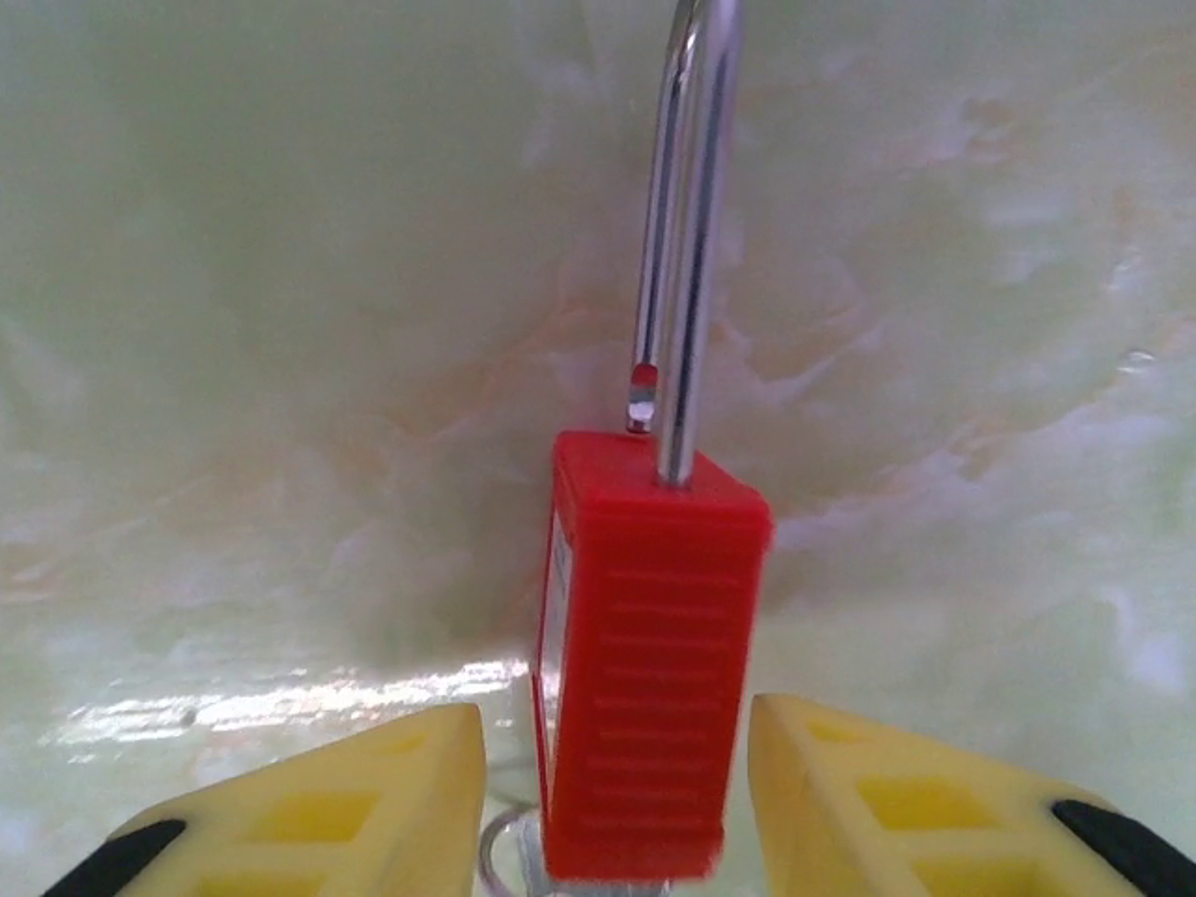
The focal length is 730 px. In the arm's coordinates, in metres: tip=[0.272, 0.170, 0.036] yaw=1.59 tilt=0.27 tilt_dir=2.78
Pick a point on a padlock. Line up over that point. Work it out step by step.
Padlock: pixel (658, 537)
Spot straight below the gripper: (616, 735)
Error right in the picture ≈ 0.004 m
Error up in the picture ≈ 0.030 m
Picture right, in the arm's axes = (cos(yaw), sin(yaw)) = (cos(1.59), sin(1.59)) = (-0.019, 1.000)
Picture up, in the arm's axes = (-sin(yaw), cos(yaw)) = (-1.000, -0.019)
Move = error right × picture right + error up × picture up = 0.004 × (-0.019, 1.000) + 0.030 × (-1.000, -0.019) = (-0.030, 0.003) m
Target = tip + move = (0.272, 0.170) + (-0.030, 0.003) = (0.242, 0.173) m
Distance to move = √((-0.030)² + 0.003²) = 0.030 m
Lined up already (within 0.02 m)? 0.030 ≥ 0.02, so no
